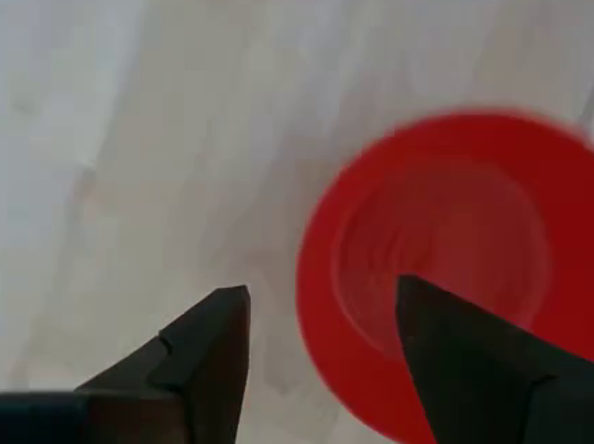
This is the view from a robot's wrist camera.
the red bowl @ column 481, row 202 z-depth ... 0.19 metres.
the red bowl L/R of the gripper ... Right.
